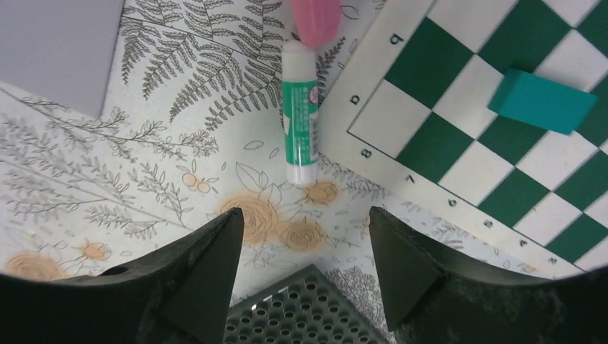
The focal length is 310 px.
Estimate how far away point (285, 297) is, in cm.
24.4
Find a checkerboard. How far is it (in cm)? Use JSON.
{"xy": [507, 177], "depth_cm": 20.8}
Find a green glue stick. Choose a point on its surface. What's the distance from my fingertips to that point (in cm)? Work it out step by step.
Where the fingertips would meet: at (305, 213), depth ≈ 14.9 cm
Green glue stick: at (300, 89), depth ≈ 15.9 cm
Forward = object depth − fingertip depth = 15.9 − 14.9 = 1.0 cm
Right of the fingertips ≈ -0.2 cm
Down from the fingertips ≈ -6.2 cm
Total distance = √(forward² + right² + down²) = √(1.0² + (-0.2)² + (-6.2)²) = 6.3 cm
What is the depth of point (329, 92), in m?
0.178
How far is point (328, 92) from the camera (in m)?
0.179
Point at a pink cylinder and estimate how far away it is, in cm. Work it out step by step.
Location: (317, 14)
Edge pixels: (295, 23), (339, 23)
Size in pixels = 339 − 295 = 44 px
Physical size ≈ 2.1 cm
Depth = focal length × physical size / size in pixels = 310 × 2.1 / 44 = 14.8 cm
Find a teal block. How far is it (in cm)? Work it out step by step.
Location: (535, 100)
Edge pixels: (498, 88), (584, 117)
Size in pixels = √((584 − 498)² + (117 − 88)²) = 91 px
Physical size ≈ 5.2 cm
Depth = focal length × physical size / size in pixels = 310 × 5.2 / 91 = 17.7 cm
